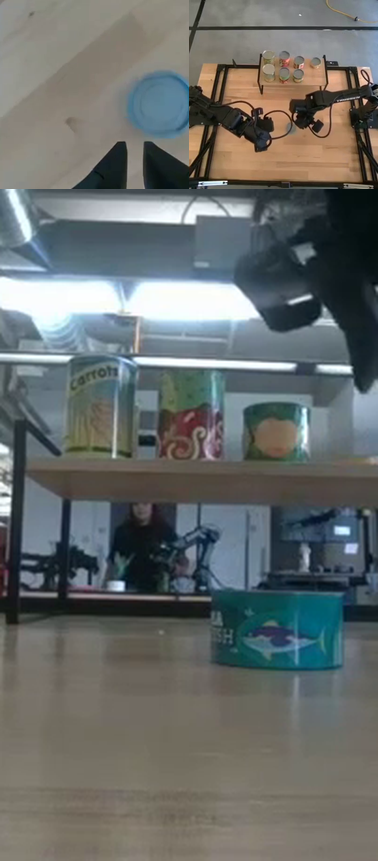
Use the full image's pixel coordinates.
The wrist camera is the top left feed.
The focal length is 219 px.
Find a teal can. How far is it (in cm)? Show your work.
Position in the image: (161, 105)
Edges: (161, 71), (161, 137)
Apparent span = 137 - 71 = 66 px
True span: about 6.9 cm
Depth = focal length * true span / apparent span = 219 * 6.9 / 66 = 22.9 cm
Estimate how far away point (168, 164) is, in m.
0.081
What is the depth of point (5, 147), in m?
0.240
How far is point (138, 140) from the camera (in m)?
0.242
